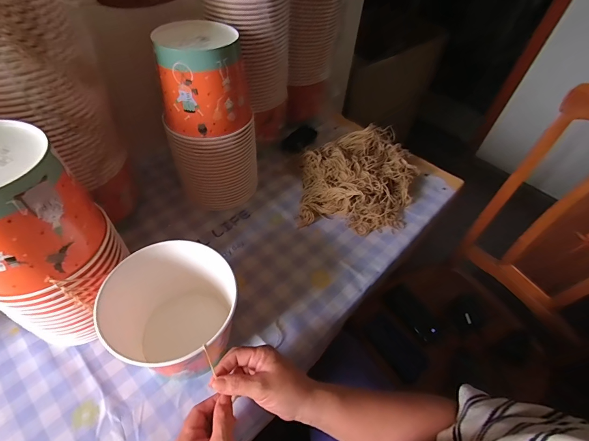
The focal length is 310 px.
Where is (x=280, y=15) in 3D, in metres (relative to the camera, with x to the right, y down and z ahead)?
(-0.025, -0.379, 0.579)

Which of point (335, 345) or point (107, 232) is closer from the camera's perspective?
point (107, 232)

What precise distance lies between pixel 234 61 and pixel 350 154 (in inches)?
13.08

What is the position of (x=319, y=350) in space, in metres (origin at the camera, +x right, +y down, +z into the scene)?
(0.040, 0.209, 0.506)

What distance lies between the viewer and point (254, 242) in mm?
617

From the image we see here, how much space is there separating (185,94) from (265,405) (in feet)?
1.456

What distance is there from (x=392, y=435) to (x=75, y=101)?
57.7cm

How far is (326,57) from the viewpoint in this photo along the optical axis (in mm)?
755

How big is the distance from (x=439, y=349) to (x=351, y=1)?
105.2cm

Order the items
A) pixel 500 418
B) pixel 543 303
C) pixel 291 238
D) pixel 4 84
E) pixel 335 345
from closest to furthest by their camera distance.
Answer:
pixel 500 418, pixel 4 84, pixel 291 238, pixel 335 345, pixel 543 303

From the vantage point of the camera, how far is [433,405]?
1.244 ft

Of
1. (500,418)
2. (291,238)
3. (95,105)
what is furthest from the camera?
(291,238)

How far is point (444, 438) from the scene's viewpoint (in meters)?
0.348

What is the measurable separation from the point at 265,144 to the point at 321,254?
320 millimetres

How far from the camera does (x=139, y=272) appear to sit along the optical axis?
0.437 meters

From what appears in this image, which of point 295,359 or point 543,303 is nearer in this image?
point 295,359

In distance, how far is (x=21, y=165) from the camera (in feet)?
1.050

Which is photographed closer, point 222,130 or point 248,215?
point 222,130

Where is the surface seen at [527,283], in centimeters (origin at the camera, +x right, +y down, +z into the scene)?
(64.3, 17.5, 86.8)

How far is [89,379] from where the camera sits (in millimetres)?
443

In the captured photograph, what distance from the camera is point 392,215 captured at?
0.664m

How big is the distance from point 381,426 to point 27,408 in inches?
18.05

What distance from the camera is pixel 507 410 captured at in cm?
33.3
